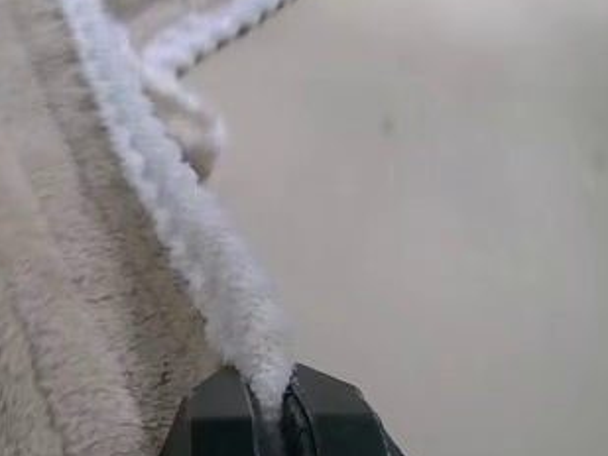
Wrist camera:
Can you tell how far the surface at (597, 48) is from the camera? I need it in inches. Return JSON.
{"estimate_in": 10.8}
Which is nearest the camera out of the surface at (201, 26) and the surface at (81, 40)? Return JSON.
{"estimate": "surface at (81, 40)"}
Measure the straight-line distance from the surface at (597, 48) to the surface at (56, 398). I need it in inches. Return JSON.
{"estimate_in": 9.2}
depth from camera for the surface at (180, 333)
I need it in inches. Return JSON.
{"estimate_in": 4.1}
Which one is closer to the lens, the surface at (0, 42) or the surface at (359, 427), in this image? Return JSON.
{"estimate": "surface at (359, 427)"}
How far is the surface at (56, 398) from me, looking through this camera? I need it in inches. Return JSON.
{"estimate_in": 3.7}
